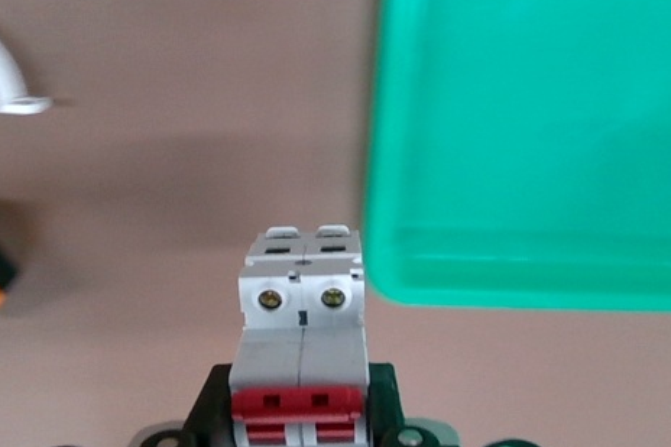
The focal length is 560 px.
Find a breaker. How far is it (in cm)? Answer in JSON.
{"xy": [298, 378], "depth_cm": 14.3}
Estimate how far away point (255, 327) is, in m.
0.16
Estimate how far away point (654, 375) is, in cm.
47.6
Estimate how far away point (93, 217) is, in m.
0.40
